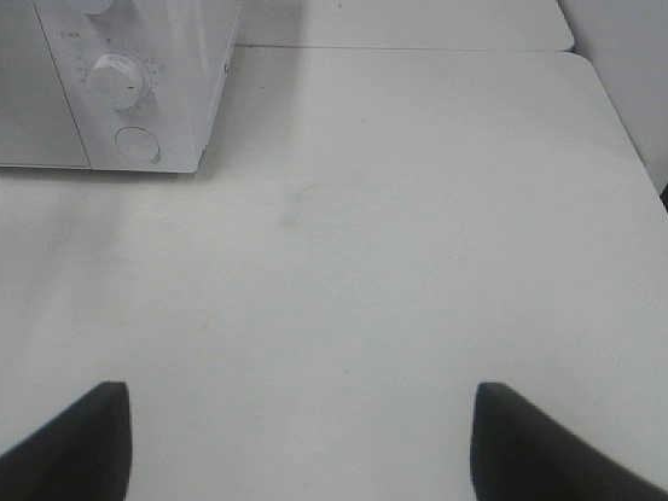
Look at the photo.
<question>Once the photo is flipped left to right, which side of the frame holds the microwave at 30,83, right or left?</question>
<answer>Right.</answer>
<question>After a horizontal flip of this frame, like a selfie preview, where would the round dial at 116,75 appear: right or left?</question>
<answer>Right.</answer>
